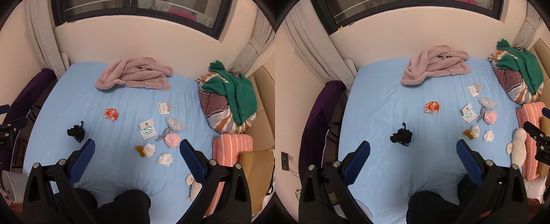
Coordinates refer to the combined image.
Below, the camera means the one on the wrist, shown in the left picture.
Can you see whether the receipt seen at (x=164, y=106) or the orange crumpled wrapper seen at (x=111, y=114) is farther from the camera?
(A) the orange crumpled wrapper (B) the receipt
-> (B) the receipt
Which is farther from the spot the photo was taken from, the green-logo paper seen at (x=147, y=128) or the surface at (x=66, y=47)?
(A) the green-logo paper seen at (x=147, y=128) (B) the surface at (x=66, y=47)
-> (B) the surface at (x=66, y=47)
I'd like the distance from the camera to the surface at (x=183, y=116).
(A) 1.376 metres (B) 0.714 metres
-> (B) 0.714 metres
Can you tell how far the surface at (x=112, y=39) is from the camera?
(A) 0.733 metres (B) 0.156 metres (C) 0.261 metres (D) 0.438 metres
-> (A) 0.733 metres
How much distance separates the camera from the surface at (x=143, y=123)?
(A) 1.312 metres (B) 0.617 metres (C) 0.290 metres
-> (B) 0.617 metres
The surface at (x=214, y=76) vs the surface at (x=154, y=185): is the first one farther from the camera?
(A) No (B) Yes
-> (B) Yes
